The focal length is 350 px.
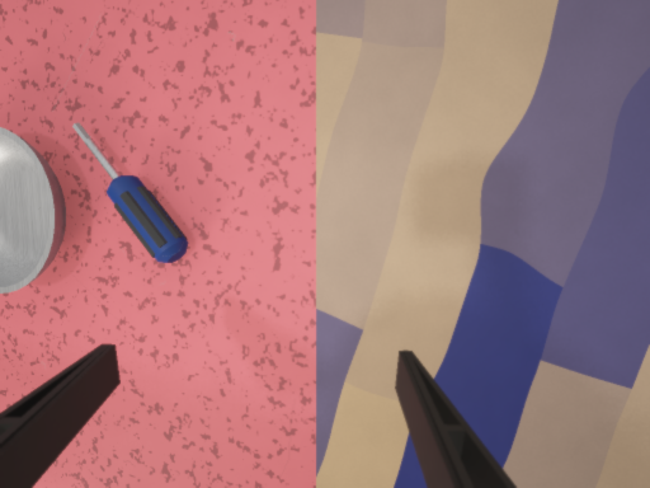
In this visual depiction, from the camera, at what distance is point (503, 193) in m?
0.127

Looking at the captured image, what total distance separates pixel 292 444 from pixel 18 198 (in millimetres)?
186

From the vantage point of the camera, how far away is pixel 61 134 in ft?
0.579

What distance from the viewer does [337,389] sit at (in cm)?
15.0

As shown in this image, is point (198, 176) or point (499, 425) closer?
point (499, 425)

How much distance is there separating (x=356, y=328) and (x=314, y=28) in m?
0.122

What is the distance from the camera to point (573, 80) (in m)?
0.118

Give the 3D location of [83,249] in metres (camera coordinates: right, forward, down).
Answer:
(-0.124, 0.179, 0.003)

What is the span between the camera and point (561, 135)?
120 mm

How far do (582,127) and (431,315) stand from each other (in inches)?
3.28

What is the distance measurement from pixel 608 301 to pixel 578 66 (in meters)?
0.080

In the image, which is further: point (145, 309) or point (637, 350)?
point (145, 309)

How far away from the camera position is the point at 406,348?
141mm

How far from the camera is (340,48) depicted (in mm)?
137

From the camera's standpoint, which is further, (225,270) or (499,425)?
(225,270)

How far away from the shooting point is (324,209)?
0.474 ft

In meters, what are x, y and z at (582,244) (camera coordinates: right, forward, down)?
(0.089, 0.122, 0.000)
